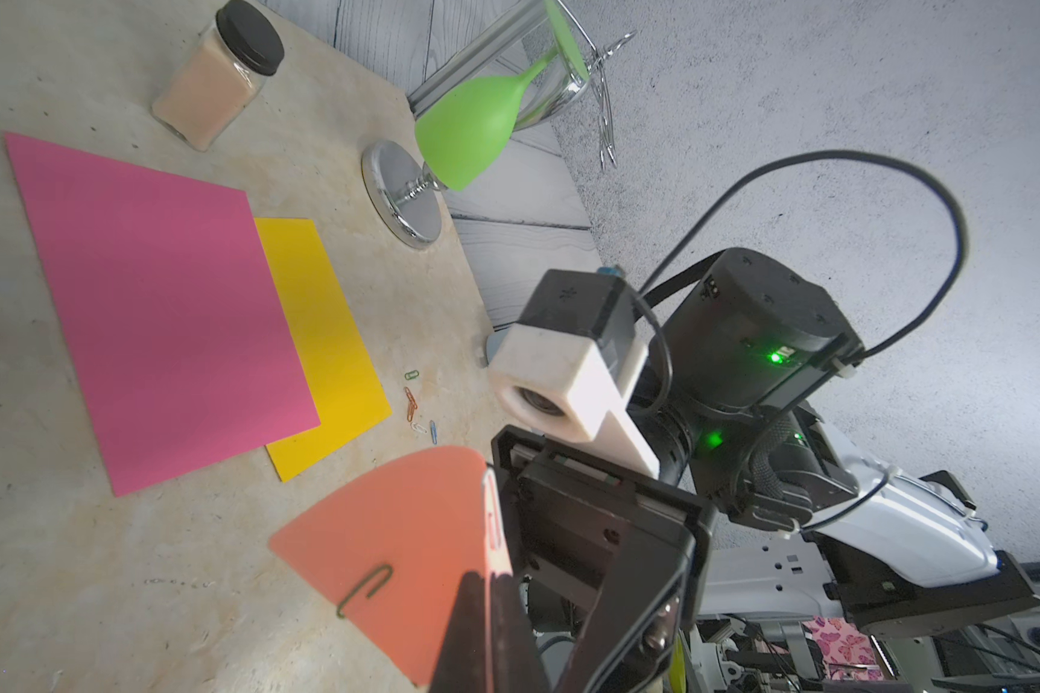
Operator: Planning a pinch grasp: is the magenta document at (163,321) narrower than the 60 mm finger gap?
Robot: nope
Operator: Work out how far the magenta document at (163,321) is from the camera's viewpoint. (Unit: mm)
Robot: 272
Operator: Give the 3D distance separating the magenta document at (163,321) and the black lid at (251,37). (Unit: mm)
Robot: 193
